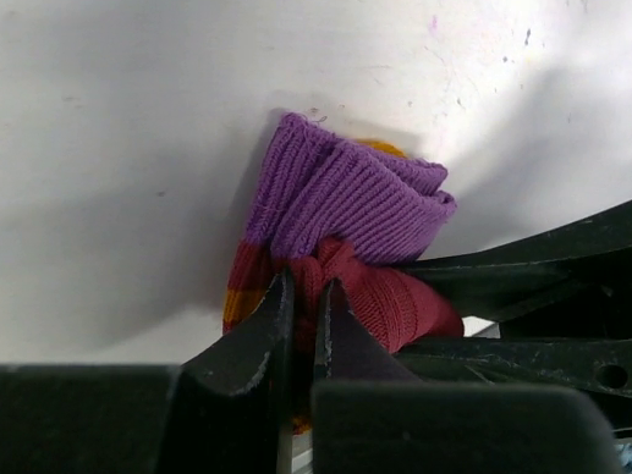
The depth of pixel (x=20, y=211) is 120 mm.
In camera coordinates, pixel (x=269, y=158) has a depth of 147 mm.
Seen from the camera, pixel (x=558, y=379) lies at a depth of 149 mm.
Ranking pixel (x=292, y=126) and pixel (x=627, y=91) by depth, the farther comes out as pixel (x=627, y=91).
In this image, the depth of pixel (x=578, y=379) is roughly 147 mm.
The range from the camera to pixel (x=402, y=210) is 161 mm.
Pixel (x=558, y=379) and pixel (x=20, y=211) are 161 mm apart.
